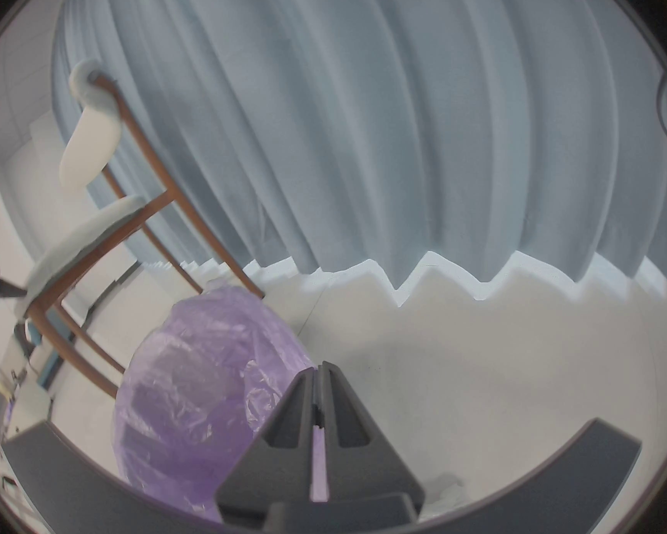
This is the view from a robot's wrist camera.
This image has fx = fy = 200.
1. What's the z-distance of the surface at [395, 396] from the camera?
around 279 mm
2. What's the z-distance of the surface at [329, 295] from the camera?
around 513 mm
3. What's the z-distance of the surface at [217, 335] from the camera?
around 165 mm
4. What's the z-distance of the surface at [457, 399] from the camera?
around 240 mm
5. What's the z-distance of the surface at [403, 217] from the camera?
around 349 mm
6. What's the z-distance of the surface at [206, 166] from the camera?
around 432 mm
